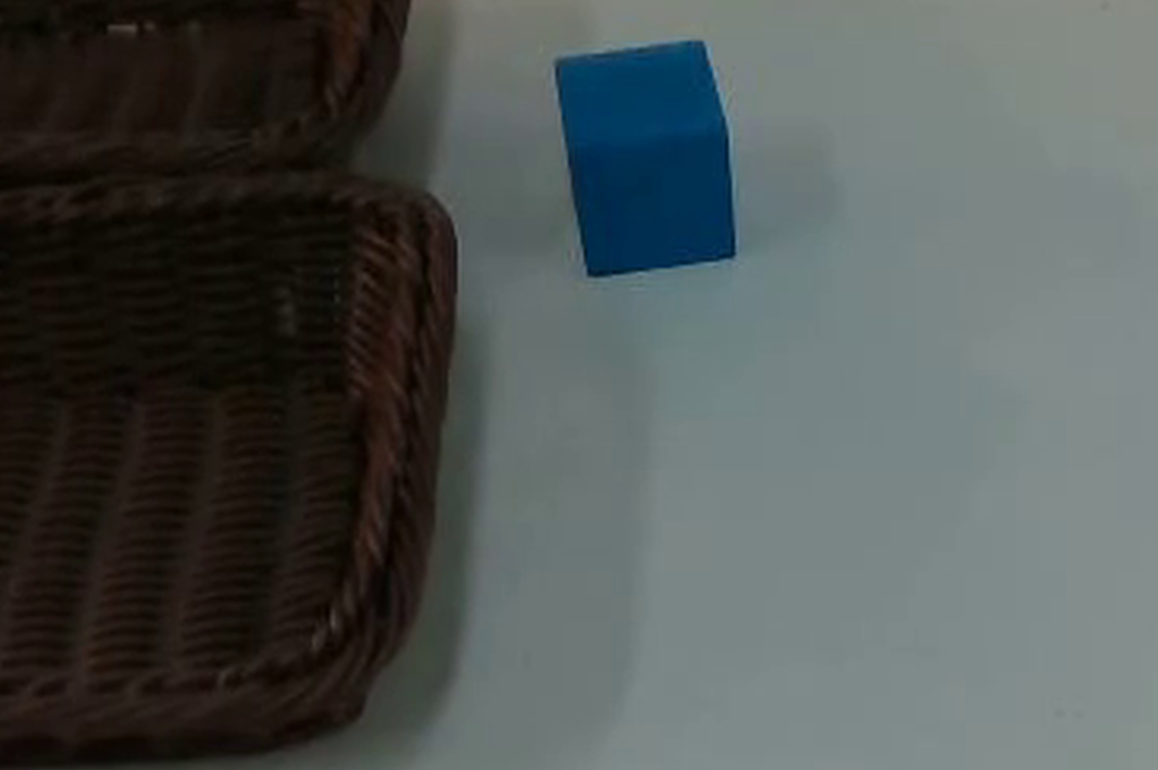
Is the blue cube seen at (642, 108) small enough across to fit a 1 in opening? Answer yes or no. no
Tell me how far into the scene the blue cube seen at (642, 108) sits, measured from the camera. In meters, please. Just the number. 0.589
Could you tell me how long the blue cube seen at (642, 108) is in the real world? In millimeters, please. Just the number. 66
